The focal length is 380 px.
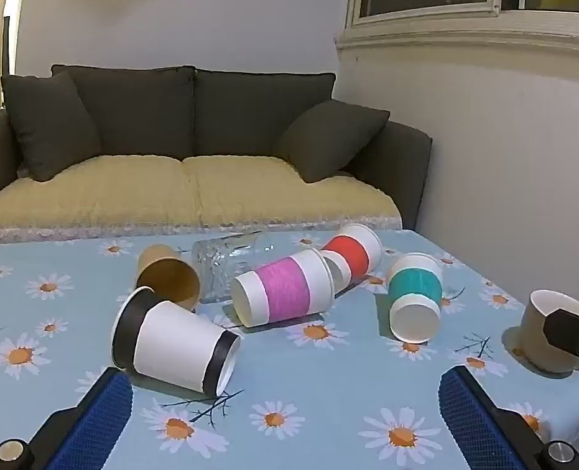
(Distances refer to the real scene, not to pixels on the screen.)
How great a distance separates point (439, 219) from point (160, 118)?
98.9 centimetres

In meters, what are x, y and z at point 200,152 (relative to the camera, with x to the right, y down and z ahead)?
(-0.330, -0.310, 1.390)

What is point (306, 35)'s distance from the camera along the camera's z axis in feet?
4.975

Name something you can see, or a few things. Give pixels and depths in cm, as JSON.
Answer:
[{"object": "black-banded cup", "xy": [178, 346], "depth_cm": 27.3}]

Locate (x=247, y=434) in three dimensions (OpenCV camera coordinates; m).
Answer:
(-0.031, 0.149, 0.259)

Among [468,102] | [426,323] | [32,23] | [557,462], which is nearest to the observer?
[557,462]

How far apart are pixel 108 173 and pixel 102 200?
6.48 inches

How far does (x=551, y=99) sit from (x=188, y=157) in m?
1.164

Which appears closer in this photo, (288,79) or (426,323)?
(426,323)

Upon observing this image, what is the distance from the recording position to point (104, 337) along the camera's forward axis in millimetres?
342

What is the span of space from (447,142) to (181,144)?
0.901 meters

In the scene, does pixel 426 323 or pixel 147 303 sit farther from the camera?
pixel 426 323

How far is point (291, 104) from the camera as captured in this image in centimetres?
138.1

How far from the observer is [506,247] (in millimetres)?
847

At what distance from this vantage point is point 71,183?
881 millimetres

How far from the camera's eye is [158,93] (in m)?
1.242

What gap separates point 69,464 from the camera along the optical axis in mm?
64

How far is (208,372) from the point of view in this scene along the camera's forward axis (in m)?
0.270
